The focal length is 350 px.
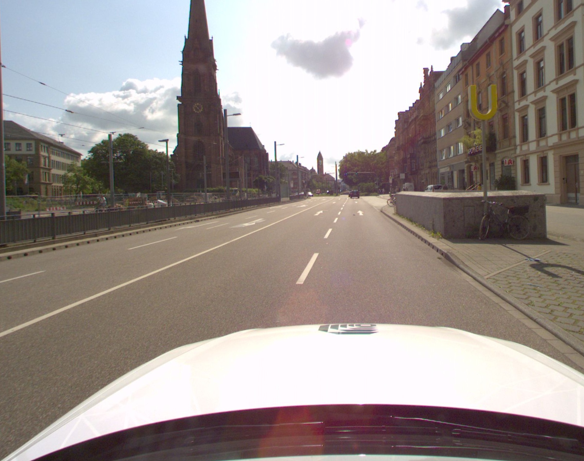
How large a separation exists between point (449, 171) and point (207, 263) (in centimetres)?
4595

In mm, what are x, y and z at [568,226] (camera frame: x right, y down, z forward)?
(10363, -107, 11885)

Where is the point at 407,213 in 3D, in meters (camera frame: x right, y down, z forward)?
(5.83, -0.85, 16.95)

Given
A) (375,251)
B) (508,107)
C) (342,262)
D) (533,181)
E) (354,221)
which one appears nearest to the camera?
(342,262)

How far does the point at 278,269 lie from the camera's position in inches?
289

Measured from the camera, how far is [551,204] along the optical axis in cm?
2059

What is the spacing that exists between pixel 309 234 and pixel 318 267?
5.63 m

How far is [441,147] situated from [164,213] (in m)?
42.7

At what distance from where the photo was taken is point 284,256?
341 inches

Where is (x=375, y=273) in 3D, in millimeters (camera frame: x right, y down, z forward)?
(1599, 790, 6551)

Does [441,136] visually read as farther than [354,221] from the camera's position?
Yes

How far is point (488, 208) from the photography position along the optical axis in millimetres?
9165

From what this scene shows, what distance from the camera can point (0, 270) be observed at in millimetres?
9662

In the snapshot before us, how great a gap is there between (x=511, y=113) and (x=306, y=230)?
23691 millimetres

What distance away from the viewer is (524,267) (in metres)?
6.19

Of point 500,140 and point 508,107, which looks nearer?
point 508,107

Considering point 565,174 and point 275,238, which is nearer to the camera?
point 275,238

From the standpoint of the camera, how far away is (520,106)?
83.0 ft

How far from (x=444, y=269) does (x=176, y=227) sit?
1595 cm

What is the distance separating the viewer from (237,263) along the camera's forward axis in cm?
803

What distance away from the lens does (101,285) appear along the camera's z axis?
267 inches

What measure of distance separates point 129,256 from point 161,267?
283 centimetres

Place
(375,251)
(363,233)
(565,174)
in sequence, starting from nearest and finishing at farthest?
(375,251)
(363,233)
(565,174)
